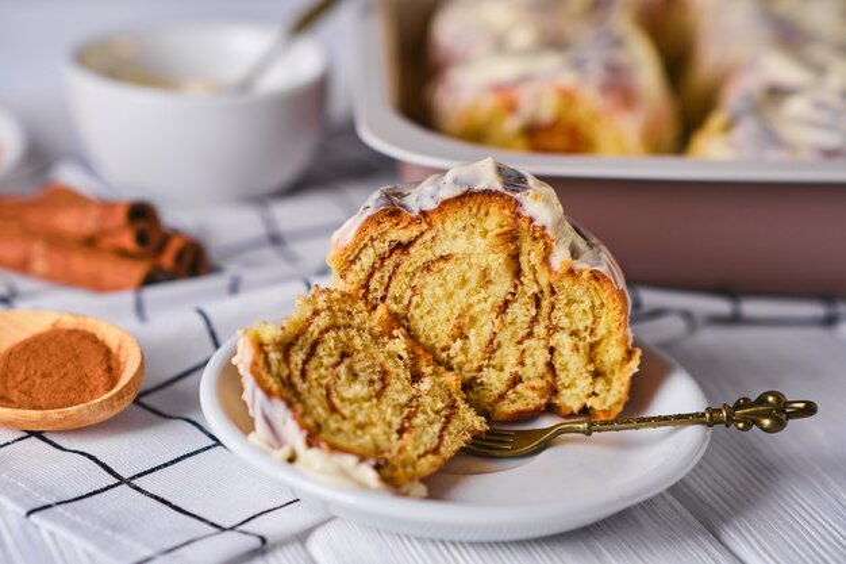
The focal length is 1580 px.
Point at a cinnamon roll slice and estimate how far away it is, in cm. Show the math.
Location: (496, 290)
Edge pixels: (369, 200), (626, 382)
Apparent span = sqrt((626 - 369)^2 + (382 - 200)^2) = 315 px
Actual span ≈ 10.1 cm
Distance from the camera = focal length * actual span / apparent span = 1580 * 10.1 / 315 = 50.7 cm
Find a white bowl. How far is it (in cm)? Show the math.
Location: (196, 121)
Edge pixels: (69, 102), (320, 115)
Apparent span = sqrt((320 - 69)^2 + (115 - 102)^2) = 251 px
Actual span ≈ 11.3 cm
Distance from the camera = focal length * actual span / apparent span = 1580 * 11.3 / 251 = 71.1 cm
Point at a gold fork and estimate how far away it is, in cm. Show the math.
Location: (727, 415)
Edge pixels: (465, 448), (814, 405)
Apparent span = sqrt((814 - 465)^2 + (448 - 405)^2) = 352 px
Actual span ≈ 10.9 cm
Distance from the camera = focal length * actual span / apparent span = 1580 * 10.9 / 352 = 48.9 cm
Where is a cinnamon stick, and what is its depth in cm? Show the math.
Location: (183, 256)
Edge pixels: (162, 246), (207, 269)
Apparent span = sqrt((207 - 162)^2 + (269 - 246)^2) = 51 px
Actual span ≈ 2.1 cm
Distance from the camera = focal length * actual span / apparent span = 1580 * 2.1 / 51 = 65.1 cm
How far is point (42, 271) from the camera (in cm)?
63.6
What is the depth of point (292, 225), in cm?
70.7
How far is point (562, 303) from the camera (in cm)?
50.3
